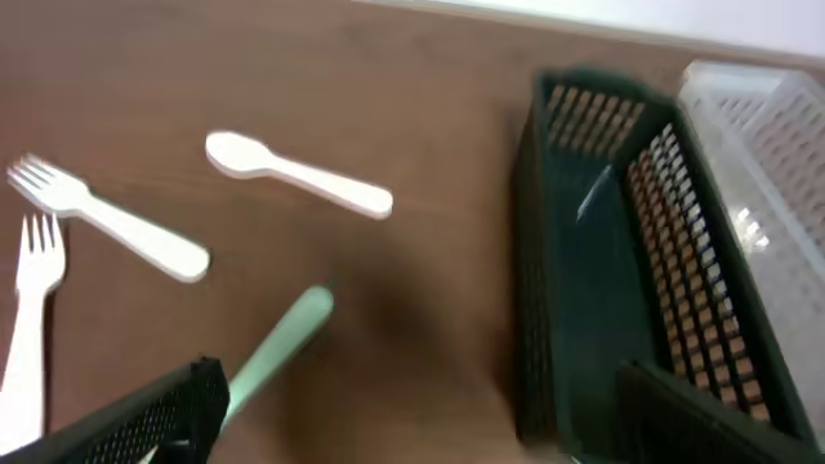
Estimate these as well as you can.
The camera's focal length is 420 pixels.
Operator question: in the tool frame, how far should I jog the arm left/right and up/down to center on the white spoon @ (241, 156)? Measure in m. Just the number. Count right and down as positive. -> -0.146, 0.024
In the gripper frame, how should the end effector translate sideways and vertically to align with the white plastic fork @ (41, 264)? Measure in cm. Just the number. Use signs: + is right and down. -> -24.8, 6.8
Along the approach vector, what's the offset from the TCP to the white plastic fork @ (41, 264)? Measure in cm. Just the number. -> 16.6
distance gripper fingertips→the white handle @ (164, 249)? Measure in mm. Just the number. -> 264
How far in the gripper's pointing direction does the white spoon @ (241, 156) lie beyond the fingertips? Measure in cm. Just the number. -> 27.1
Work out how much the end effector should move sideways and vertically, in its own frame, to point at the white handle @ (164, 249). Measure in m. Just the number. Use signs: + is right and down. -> -0.176, 0.066
